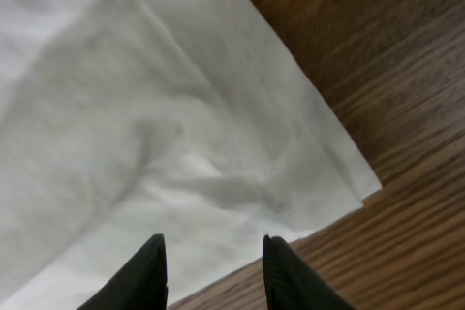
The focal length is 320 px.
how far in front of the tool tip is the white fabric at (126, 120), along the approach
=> 34 mm
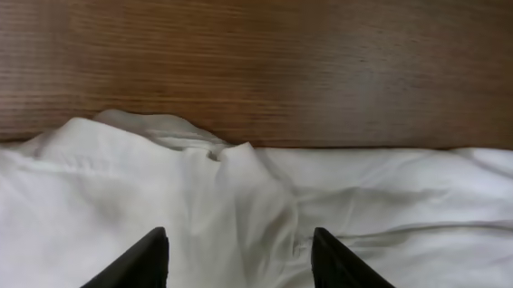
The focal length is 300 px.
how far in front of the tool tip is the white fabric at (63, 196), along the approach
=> 47 mm
